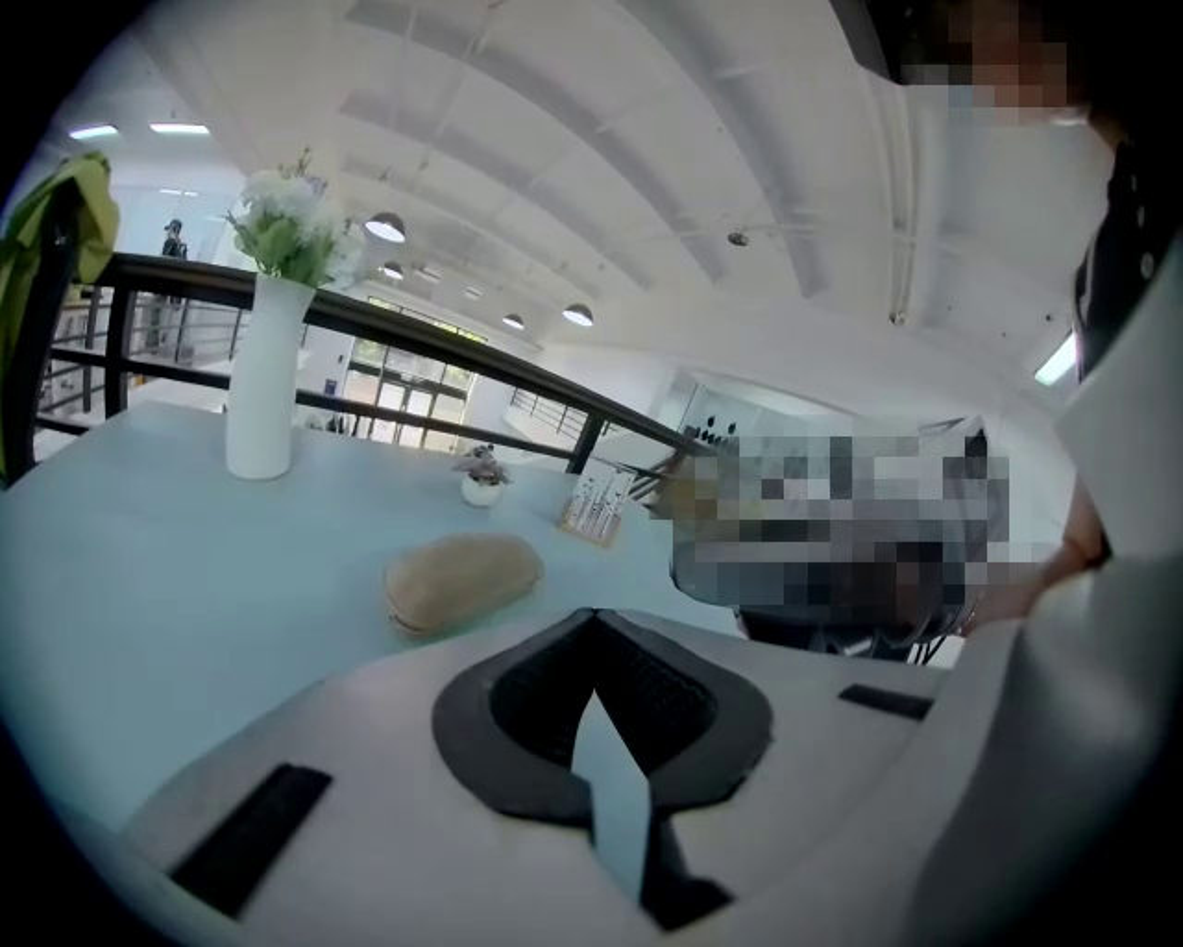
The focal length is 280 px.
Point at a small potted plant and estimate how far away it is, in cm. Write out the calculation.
Position in the image: (487, 474)
Opposite edges: (467, 453), (494, 500)
Size in pixels = √((494 - 467)² + (500 - 453)²) = 54 px
Actual size ≈ 8.4 cm
Depth = focal length · actual size / size in pixels = 280 · 8.4 / 54 = 43.6 cm
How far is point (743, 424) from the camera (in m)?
4.652
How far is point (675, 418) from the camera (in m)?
4.800
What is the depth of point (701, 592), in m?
0.120
